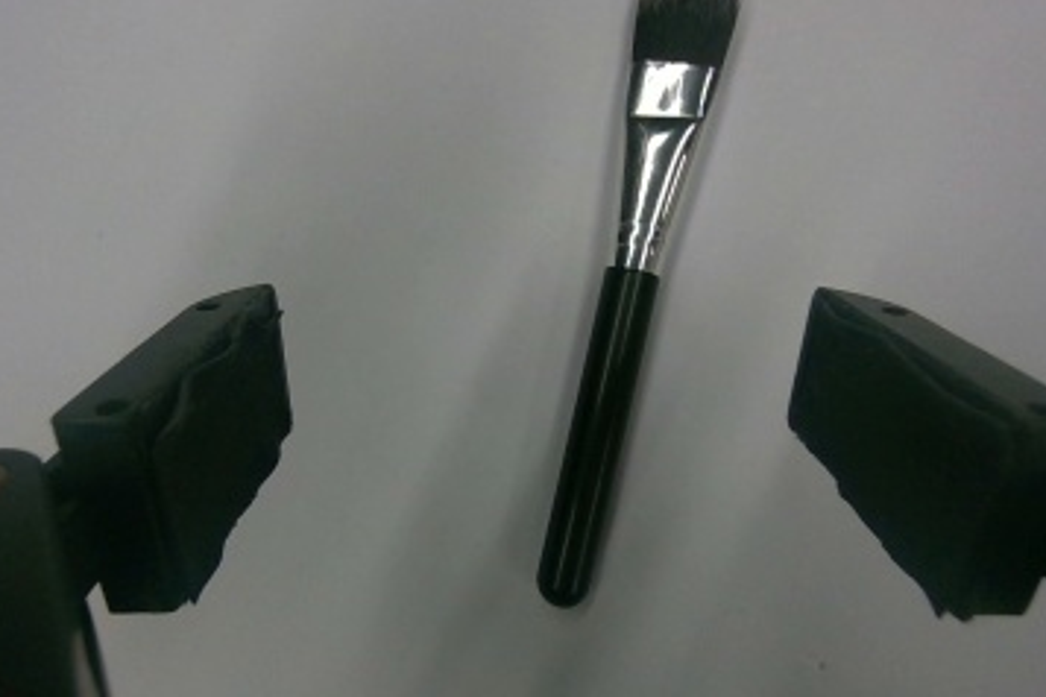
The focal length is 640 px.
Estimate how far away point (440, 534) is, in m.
0.154
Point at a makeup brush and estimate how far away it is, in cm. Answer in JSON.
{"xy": [675, 60], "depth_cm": 13.8}
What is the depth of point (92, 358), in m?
0.162
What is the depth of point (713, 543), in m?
0.148
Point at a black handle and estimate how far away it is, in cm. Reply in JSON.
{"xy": [625, 297], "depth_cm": 13.9}
